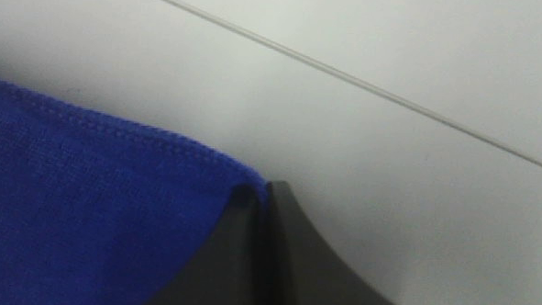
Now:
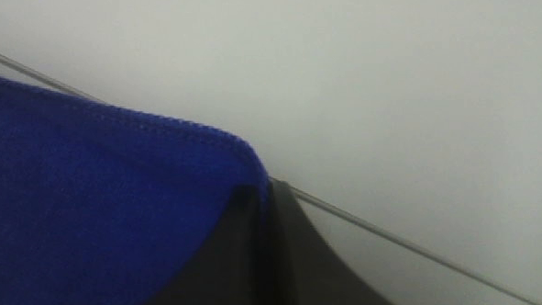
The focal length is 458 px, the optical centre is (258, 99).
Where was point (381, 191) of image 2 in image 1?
[456, 96]
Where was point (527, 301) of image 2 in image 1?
out of view
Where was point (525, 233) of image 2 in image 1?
out of view
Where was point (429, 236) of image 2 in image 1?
[499, 135]
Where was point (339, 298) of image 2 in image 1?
on the gripper
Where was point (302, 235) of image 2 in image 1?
on the gripper
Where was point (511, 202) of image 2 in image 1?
out of view
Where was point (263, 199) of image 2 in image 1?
on the gripper
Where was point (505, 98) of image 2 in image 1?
out of view
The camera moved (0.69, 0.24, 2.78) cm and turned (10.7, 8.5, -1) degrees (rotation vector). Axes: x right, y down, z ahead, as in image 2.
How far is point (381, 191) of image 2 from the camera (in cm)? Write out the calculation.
Match in image 1: (456, 96)
Lens distortion: small
Corrected for the turn = (456, 96) rotated by (-10.7, -8.5, 1) degrees = (381, 183)
Shift in y = 183 - 191 = -8 px, too small to triangulate
Estimated depth: about 19.7 cm
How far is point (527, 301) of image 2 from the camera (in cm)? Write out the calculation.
Match in image 1: out of view, so can't triangulate
Estimated depth: about 18.3 cm
